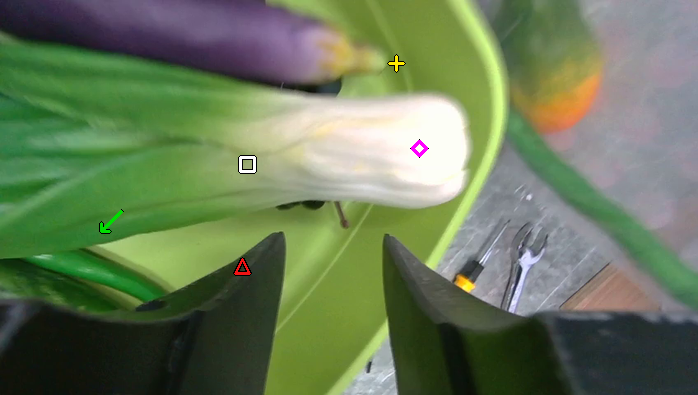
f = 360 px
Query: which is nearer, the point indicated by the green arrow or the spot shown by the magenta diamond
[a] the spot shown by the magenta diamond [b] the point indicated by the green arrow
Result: b
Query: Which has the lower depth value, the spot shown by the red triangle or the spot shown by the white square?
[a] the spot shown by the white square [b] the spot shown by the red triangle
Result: b
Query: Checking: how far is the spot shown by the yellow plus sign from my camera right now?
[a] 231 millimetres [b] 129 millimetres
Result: a
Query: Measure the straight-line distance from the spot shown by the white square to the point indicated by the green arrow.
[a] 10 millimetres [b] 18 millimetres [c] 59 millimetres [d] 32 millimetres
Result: c
